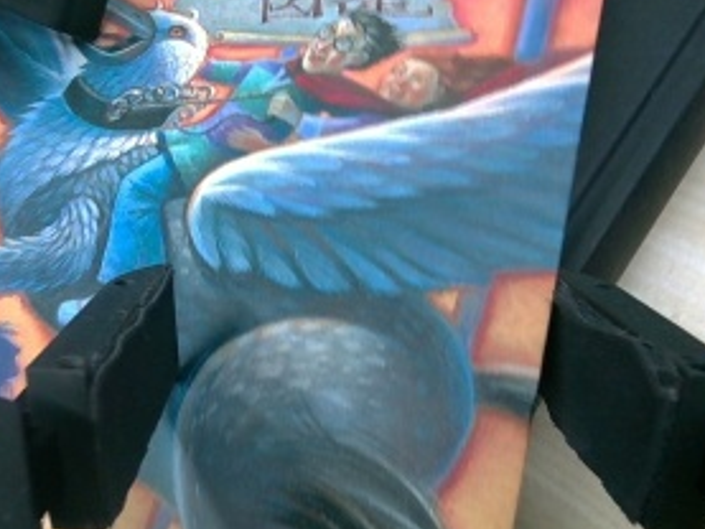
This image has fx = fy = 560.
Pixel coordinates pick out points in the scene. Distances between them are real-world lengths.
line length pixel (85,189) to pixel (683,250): 146 mm
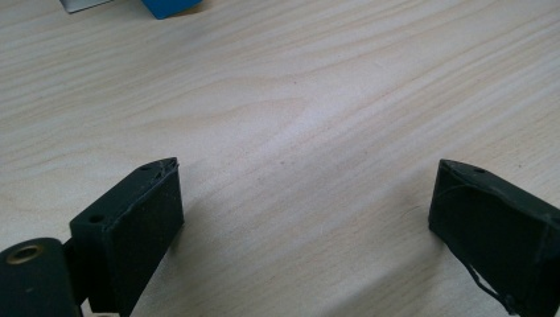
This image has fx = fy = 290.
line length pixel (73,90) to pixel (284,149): 99 mm
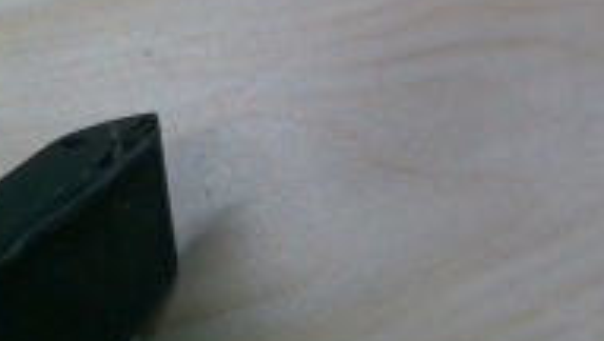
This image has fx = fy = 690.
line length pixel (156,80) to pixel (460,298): 59 mm
